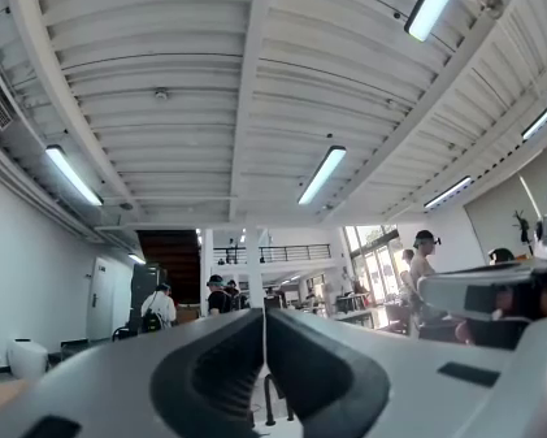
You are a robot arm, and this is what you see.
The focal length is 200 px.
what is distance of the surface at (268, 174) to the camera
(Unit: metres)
approx. 2.681 metres
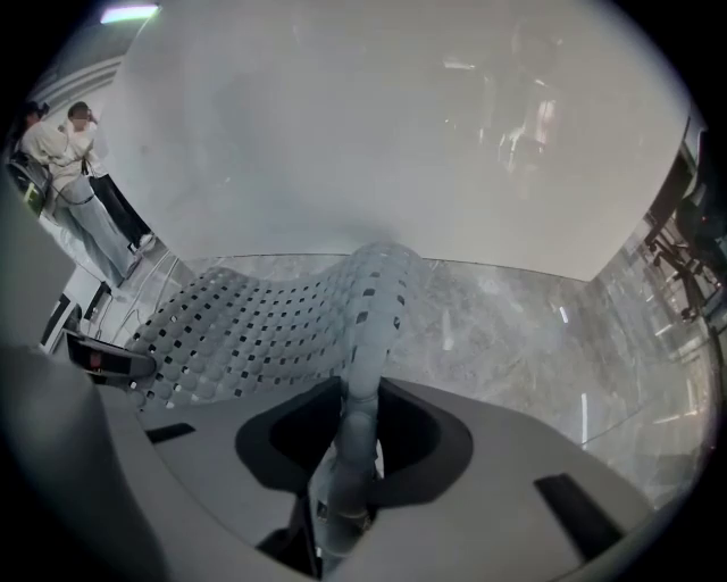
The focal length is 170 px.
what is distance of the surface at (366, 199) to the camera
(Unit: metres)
approx. 0.246 metres
